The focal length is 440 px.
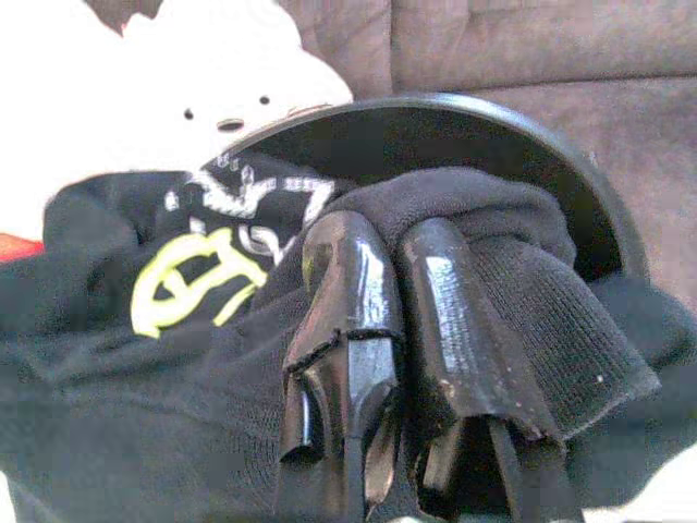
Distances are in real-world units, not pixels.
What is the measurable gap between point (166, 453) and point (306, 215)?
157 millimetres

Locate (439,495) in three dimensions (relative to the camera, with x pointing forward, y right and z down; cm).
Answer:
(6.0, 1.2, 3.3)

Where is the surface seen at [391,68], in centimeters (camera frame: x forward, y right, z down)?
(84.1, 8.0, -35.4)

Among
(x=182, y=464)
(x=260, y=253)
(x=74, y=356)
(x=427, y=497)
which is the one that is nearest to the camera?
(x=427, y=497)

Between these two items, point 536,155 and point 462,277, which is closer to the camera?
point 462,277

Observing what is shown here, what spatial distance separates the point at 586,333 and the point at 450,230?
3.5 centimetres

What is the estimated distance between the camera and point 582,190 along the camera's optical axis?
0.230m

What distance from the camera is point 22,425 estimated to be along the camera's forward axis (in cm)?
15.3

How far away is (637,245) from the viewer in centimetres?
19.6

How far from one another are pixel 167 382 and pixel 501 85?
795 mm

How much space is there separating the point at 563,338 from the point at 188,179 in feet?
0.810

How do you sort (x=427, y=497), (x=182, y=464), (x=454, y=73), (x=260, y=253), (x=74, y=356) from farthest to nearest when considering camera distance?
(x=454, y=73), (x=260, y=253), (x=74, y=356), (x=182, y=464), (x=427, y=497)

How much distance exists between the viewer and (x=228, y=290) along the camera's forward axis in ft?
0.736

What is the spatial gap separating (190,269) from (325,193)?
0.291 ft

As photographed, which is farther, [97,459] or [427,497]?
[97,459]

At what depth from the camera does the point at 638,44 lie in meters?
0.692

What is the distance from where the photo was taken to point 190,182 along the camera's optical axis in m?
0.276

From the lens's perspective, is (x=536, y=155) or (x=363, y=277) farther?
(x=536, y=155)

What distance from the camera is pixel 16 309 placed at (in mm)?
177

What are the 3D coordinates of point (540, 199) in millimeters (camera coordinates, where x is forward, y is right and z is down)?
(124, 53, -15)

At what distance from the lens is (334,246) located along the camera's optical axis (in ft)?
0.268

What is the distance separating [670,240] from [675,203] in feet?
0.179

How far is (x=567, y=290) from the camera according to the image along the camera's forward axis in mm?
98
